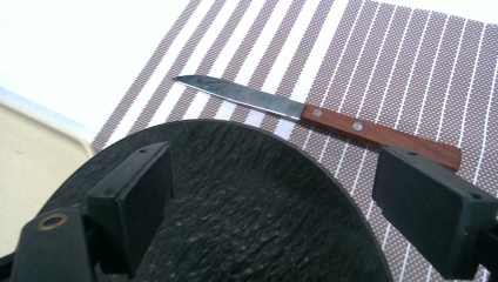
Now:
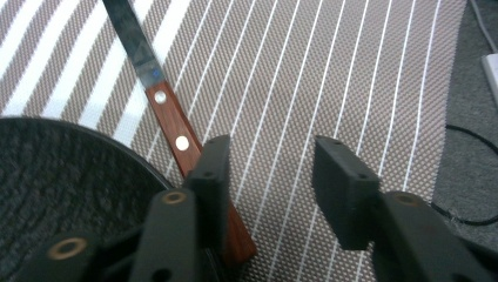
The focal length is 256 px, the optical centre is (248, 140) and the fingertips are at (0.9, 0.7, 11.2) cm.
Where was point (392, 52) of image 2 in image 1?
out of view
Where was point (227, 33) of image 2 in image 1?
[355, 82]
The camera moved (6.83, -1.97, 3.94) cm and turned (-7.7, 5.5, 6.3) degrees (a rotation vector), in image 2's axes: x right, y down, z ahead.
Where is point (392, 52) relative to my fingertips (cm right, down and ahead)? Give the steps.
Match in image 1: out of view, so can't triangulate
Depth ≈ 13.7 cm
Right of the camera = (x - centre x) × depth / focal length = (392 - 248) × 13.7 / 256 = 7.7 cm
Down from the camera = (y - centre y) × depth / focal length = (52 - 140) × 13.7 / 256 = -4.7 cm
Offset = (right, down, depth) - fingertips = (7.7, -4.7, 13.7) - (0.9, 0.7, 11.2) = (6.8, -5.4, 2.5) cm
Between the fingers? no
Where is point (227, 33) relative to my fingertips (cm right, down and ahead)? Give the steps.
Match in image 1: (355, 82)
Lens distortion: small
Corrected for the turn = (355, 82) rotated by (7.7, -5.5, -6.3) degrees = (322, 37)
Parallax in x = 322 - 227 = 95 px
Pixels from centre = 322 - 248 = 74 px
Depth = (focal length × move right - pixels from centre × move ahead) / parallax = (256 × 6.83 - 74 × 3.94) / 95 = (1748.48 - 291.56) / 95 = 1456.92 / 95 = 15.3 cm
Right of the camera = (x - centre x) × depth / focal length = (227 - 248) × 15.3 / 256 = -1.3 cm
Down from the camera = (y - centre y) × depth / focal length = (33 - 140) × 15.3 / 256 = -6.4 cm
Offset = (right, down, depth) - fingertips = (-1.3, -6.4, 15.3) - (0.9, 0.7, 11.2) = (-2.2, -7.1, 4.1) cm
Between the fingers? no
